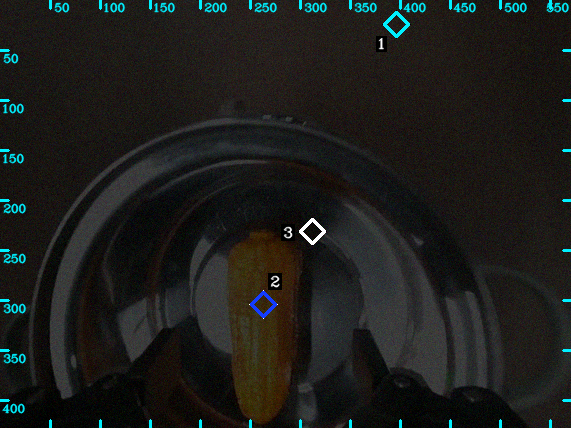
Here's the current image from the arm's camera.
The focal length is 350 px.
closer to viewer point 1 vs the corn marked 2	The corn marked 2.
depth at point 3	0.241 meters.
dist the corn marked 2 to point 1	0.241 meters.
